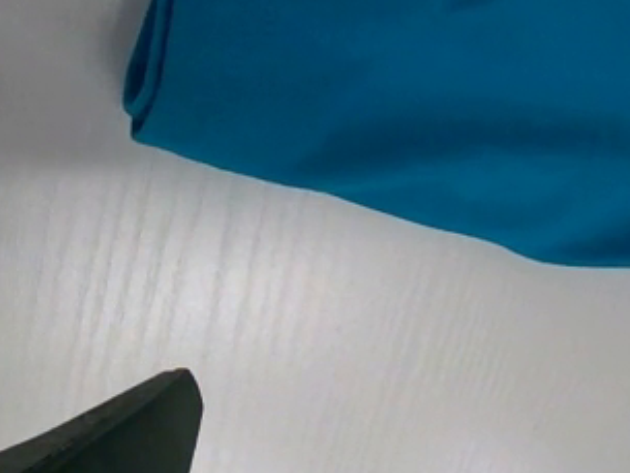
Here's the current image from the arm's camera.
**I'd like to know the distance between the surface at (x=376, y=199) and the surface at (x=463, y=403). Answer in cm.**
8.8 centimetres

**Need depth of the surface at (x=149, y=385) from the camera. Answer in cm.**
13.7 centimetres

**How far off is the surface at (x=286, y=393) from the surface at (x=302, y=461)? Answer in cm.**
2.7 centimetres

**Please determine whether the surface at (x=376, y=199) is closer to the camera than the surface at (x=302, y=461). Return a boolean.**
true

